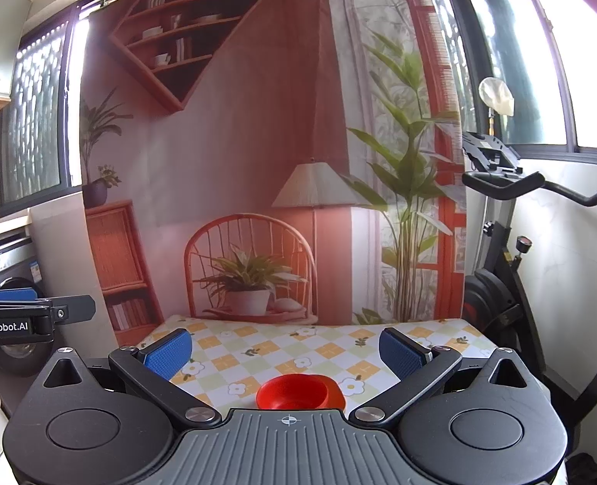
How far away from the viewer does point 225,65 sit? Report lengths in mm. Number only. 710
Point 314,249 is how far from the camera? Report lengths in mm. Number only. 861
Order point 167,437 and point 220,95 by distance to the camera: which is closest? point 167,437
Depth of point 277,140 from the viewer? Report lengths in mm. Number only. 774
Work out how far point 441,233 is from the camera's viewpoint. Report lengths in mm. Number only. 836
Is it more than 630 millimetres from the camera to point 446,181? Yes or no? Yes.
